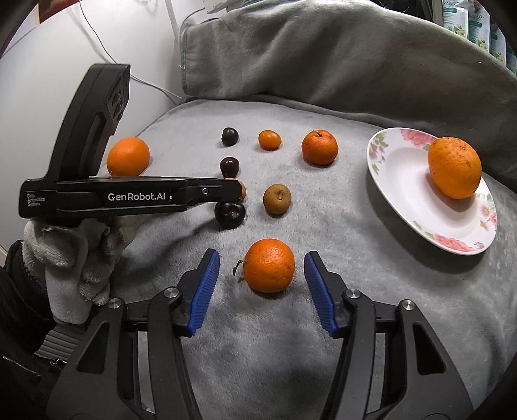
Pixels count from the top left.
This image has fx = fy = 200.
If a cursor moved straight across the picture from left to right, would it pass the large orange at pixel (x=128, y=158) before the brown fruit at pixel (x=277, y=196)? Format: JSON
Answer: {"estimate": "yes"}
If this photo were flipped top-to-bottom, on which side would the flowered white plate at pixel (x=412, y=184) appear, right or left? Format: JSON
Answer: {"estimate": "right"}
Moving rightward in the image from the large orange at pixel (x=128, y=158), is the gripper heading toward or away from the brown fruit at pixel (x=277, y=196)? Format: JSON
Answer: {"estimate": "toward"}
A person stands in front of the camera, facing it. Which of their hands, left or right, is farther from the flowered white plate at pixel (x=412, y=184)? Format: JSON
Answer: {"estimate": "right"}
